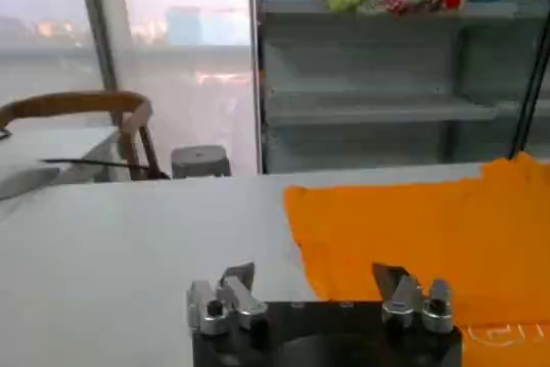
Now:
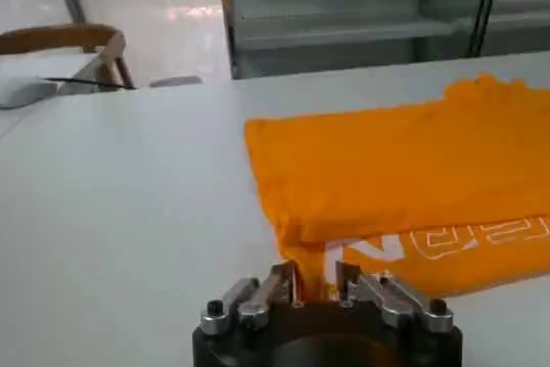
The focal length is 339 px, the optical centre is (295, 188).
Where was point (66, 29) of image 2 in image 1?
[93, 96]
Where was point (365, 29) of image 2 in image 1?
[401, 109]
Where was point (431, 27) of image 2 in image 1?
[472, 110]
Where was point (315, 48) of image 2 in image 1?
[345, 124]
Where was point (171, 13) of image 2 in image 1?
[202, 79]
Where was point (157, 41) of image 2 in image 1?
[185, 109]
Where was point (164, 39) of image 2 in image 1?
[191, 108]
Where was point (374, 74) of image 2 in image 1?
[441, 175]
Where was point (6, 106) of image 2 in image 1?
out of view
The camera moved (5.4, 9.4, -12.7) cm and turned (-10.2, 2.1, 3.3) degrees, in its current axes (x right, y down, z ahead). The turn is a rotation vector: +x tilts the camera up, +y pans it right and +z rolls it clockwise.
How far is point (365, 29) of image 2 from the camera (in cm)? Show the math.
Same point in image 1: (401, 109)
Lens distortion: small
Without the rotation = (401, 109) rotated by (10.2, -2.1, -3.3) degrees = (387, 37)
Shift in x = 387 - 365 = 22 px
Pixels from centre = 387 - 295 = 92 px
Depth = (focal length * move right - pixels from centre * move ahead) / shift = (339 * 5.4 - 92 * (-12.7)) / 22 = (1830.6 - (-1168.4)) / 22 = 2999 / 22 = 136.3 cm
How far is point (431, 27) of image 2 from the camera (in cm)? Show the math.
Same point in image 1: (472, 110)
Lens distortion: small
Without the rotation = (472, 110) rotated by (10.2, -2.1, -3.3) degrees = (460, 35)
Shift in x = 460 - 431 = 29 px
Pixels from centre = 460 - 295 = 165 px
Depth = (focal length * move right - pixels from centre * move ahead) / shift = (339 * 5.4 - 165 * (-12.7)) / 29 = (1830.6 - (-2095.5)) / 29 = 3926.1 / 29 = 135.4 cm
